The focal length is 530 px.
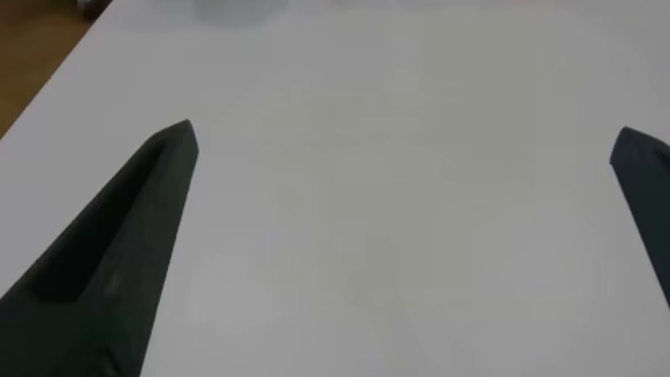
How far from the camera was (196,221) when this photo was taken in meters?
0.303

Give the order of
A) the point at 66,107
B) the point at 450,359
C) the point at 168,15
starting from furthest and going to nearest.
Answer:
the point at 168,15 > the point at 66,107 > the point at 450,359

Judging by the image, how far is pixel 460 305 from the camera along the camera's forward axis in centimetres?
25.5

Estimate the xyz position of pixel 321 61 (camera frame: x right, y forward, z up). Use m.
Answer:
(-0.010, 0.415, 0.100)

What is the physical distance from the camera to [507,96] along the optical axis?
14.55 inches

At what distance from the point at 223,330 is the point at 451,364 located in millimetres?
106

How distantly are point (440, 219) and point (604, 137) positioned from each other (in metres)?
0.132

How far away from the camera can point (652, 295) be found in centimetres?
25.0

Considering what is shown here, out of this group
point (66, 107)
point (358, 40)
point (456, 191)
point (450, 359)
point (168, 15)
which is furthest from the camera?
point (168, 15)

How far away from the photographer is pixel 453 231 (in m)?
0.287

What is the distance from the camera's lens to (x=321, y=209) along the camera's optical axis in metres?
0.304

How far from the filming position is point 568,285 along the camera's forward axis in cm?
25.9

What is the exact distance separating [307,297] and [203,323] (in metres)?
0.050

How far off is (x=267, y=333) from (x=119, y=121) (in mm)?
205

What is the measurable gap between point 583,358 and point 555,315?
22 mm

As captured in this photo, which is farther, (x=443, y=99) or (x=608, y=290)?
(x=443, y=99)

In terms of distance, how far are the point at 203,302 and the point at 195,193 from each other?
7.8 cm

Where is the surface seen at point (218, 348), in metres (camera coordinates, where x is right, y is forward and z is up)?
(-0.053, 0.248, -0.073)

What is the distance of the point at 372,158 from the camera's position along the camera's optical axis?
332mm

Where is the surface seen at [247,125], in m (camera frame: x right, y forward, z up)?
(-0.059, 0.363, 0.043)

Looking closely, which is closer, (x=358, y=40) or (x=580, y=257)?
(x=580, y=257)

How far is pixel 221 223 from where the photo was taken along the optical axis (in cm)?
30.2

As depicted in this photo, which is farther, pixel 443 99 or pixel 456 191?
pixel 443 99
